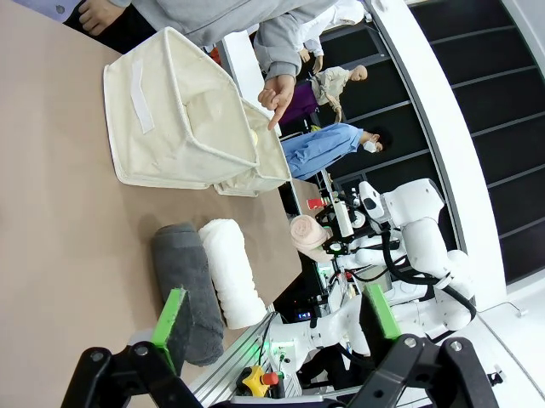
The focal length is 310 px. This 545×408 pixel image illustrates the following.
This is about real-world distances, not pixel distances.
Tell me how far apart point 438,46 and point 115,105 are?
4905mm

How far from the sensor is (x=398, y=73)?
4.161m

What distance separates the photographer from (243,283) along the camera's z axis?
0.557 metres

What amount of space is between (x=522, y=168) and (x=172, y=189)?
16.053ft

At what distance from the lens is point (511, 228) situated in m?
3.574

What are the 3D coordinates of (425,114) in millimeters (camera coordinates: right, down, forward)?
(2220, -1372, 3959)

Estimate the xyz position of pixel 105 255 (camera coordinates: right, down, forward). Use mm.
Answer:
(-212, 59, 350)

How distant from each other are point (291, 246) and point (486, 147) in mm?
4047

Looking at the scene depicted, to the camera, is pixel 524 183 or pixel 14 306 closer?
pixel 14 306

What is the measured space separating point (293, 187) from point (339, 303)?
1.003m

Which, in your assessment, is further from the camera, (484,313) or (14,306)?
(484,313)

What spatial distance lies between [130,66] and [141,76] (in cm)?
3.7

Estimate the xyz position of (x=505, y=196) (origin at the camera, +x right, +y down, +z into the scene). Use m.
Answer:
(3.395, -0.176, 3.594)

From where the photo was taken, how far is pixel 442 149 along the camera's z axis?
3.890 meters

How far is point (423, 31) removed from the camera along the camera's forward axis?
3.797 metres

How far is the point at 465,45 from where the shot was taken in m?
3.600

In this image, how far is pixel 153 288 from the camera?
0.419 metres

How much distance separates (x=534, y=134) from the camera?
11.000 ft

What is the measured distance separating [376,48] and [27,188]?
16.421 feet

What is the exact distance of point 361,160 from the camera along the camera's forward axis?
4483 millimetres

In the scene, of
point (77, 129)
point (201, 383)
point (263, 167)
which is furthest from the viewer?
point (263, 167)

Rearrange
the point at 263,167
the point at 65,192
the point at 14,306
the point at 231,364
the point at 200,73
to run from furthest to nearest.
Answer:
the point at 263,167, the point at 231,364, the point at 200,73, the point at 65,192, the point at 14,306

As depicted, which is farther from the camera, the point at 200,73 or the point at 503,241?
the point at 503,241
